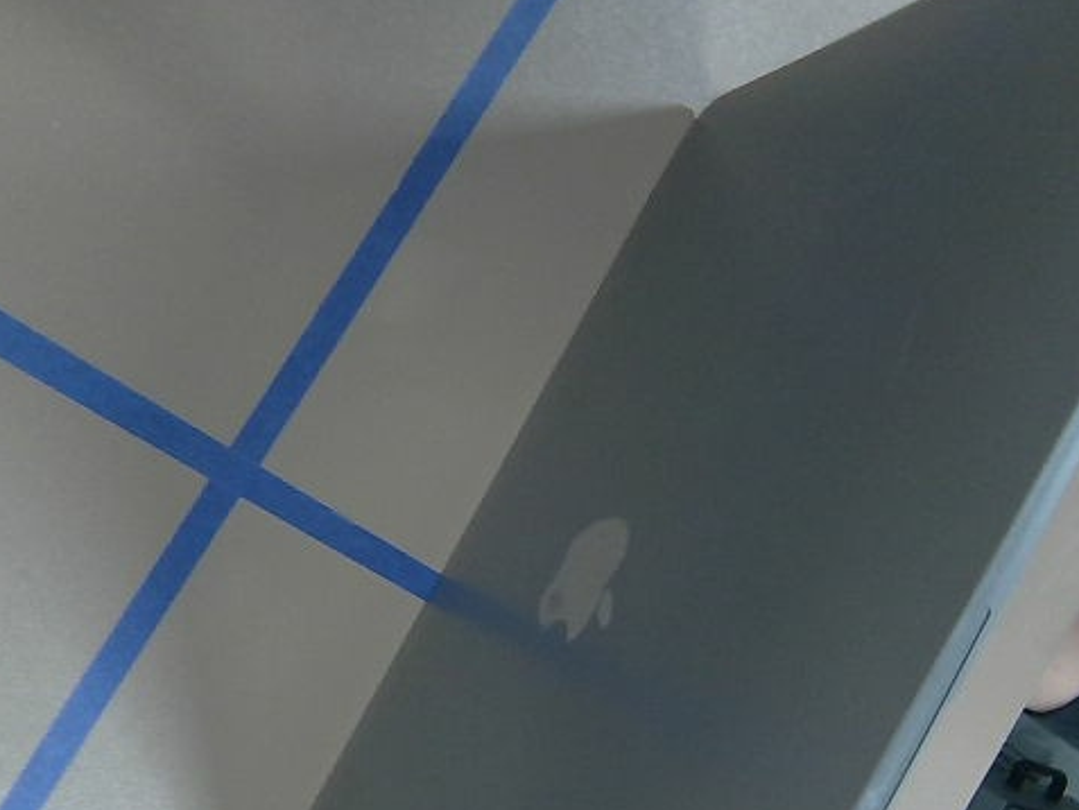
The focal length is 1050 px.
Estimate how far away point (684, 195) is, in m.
0.309
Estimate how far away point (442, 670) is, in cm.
29.1
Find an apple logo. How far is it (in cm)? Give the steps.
Pixel: (580, 596)
Edges: (566, 627), (623, 521)
Apparent span = √((623 - 566)² + (627 - 521)²) = 120 px
Physical span ≈ 2.8 cm
Distance = focal length × physical span / apparent span = 1050 × 2.8 / 120 = 24.5 cm
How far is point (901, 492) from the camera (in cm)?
16.6
